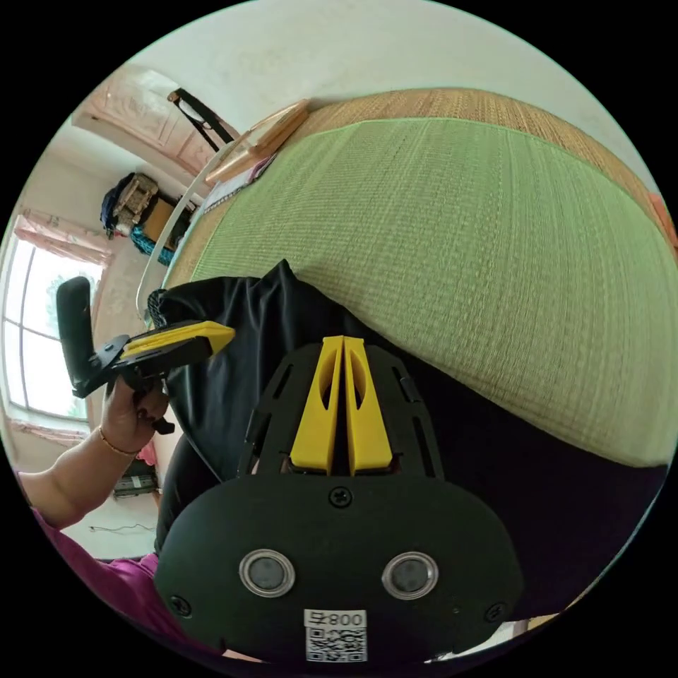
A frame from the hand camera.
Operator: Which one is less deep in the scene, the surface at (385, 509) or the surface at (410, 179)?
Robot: the surface at (385, 509)
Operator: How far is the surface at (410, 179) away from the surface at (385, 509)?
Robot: 40.5 centimeters
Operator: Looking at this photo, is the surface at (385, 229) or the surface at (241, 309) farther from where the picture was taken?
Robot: the surface at (241, 309)
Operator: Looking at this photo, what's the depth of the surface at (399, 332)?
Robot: 23.2 centimeters
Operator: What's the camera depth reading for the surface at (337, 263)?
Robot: 29.0 centimeters
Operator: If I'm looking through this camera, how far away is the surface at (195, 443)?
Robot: 33.1 centimeters
